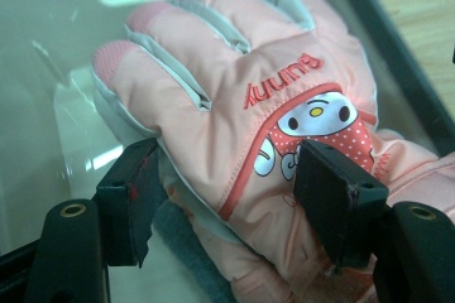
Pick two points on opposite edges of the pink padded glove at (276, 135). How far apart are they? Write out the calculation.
Actual size ≈ 8.5 cm
Endpoints: (184, 205), (368, 67)
Size in the image = √((368 - 184)² + (205 - 67)²) = 230 px
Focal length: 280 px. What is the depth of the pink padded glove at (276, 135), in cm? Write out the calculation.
Distance from the camera = focal length · actual size / size in the image = 280 · 8.5 / 230 = 10.3 cm
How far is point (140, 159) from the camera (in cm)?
8.1
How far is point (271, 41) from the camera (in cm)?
10.6
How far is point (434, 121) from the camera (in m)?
0.13
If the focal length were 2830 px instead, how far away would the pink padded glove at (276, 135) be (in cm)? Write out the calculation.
Distance from the camera = focal length · actual size / size in the image = 2830 · 8.5 / 230 = 104.6 cm
